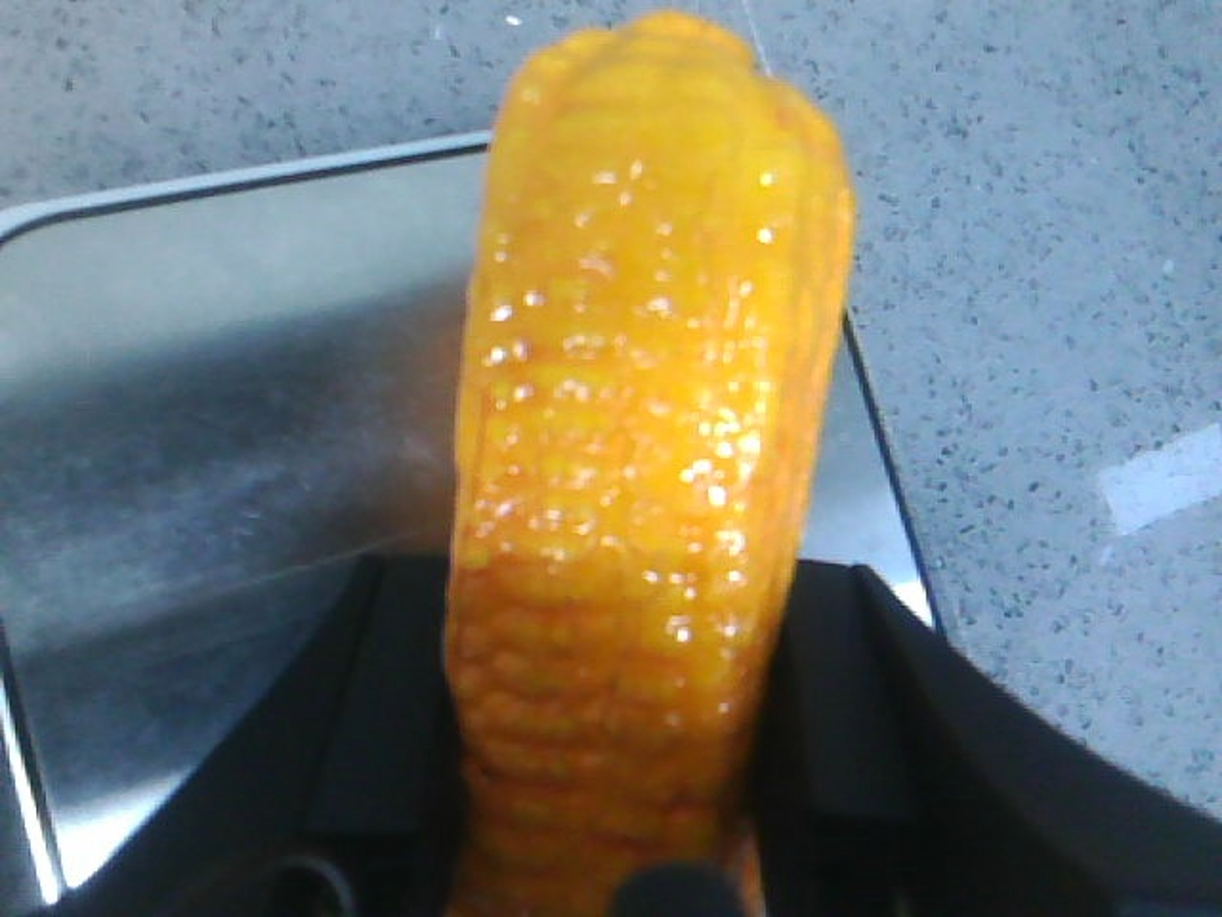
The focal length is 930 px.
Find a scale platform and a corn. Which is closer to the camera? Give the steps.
Scale platform: at (210, 440), depth ≈ 13.2 cm
Corn: at (640, 478), depth ≈ 8.7 cm
Depths: 8.7 < 13.2
Closer: corn
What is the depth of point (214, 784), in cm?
7.6
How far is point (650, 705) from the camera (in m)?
0.089
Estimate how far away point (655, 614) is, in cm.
8.8
